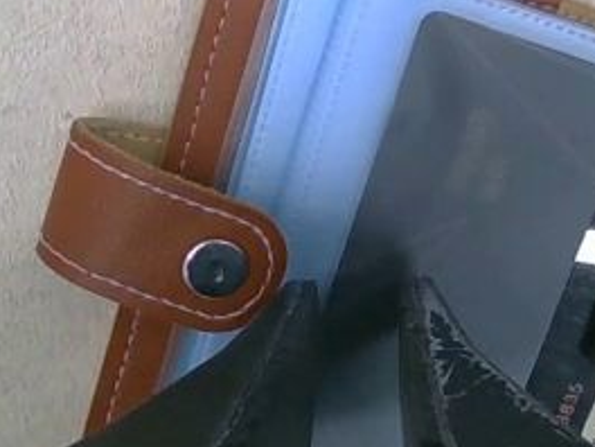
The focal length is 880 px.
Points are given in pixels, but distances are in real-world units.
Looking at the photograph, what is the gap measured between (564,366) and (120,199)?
86 millimetres

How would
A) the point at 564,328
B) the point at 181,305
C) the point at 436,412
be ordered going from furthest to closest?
the point at 564,328
the point at 181,305
the point at 436,412

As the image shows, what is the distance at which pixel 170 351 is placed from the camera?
0.158 meters

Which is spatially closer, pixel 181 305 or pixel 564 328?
pixel 181 305

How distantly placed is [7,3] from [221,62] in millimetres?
34

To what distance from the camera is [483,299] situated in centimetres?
15.3

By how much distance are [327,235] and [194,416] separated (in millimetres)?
61

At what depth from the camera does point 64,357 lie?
0.518 ft

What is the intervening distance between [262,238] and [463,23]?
0.047m

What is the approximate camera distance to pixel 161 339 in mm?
157

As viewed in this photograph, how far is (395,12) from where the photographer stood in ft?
0.447

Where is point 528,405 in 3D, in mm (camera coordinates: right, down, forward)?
(24, 19, 90)

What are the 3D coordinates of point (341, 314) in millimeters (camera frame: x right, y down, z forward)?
(8, 15, 151)

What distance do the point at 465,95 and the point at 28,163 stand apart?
0.235 feet

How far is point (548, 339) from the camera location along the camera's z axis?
158 mm

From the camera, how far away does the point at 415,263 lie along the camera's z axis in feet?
0.492

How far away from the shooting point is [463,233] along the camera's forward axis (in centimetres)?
14.9

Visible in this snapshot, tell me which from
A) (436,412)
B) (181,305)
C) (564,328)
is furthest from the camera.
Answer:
(564,328)

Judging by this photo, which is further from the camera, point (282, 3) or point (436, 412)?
point (282, 3)

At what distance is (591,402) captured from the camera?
0.165 metres

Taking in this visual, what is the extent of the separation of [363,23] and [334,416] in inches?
2.70

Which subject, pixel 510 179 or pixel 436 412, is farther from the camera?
pixel 510 179

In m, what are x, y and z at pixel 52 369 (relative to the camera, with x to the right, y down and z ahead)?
(-0.041, 0.024, 0.158)
